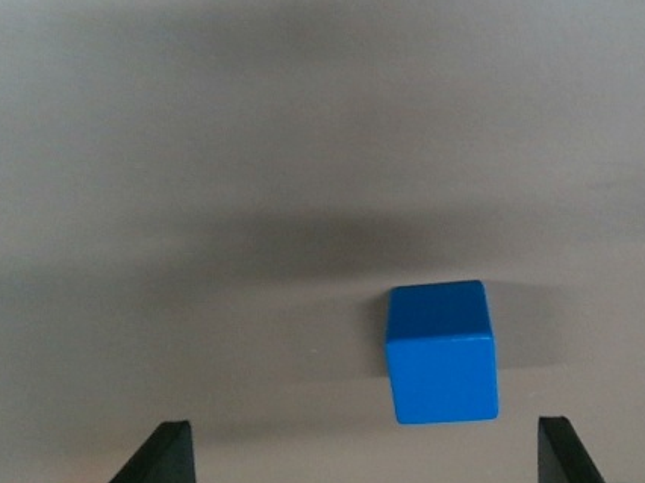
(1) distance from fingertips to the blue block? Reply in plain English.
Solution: About 10.2 centimetres.
